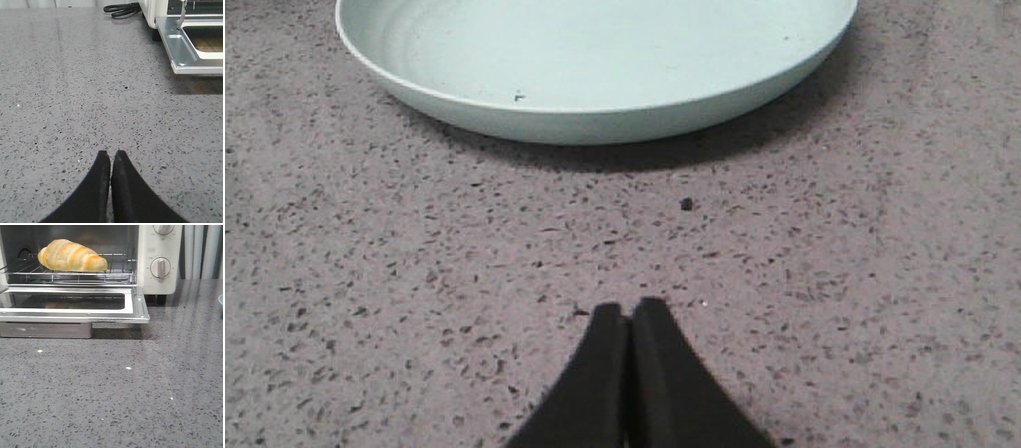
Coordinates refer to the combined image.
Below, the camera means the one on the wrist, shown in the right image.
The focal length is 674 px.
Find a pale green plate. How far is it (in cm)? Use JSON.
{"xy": [598, 17], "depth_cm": 29.5}
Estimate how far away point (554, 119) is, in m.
0.197
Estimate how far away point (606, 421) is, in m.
0.077
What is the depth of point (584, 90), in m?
0.249
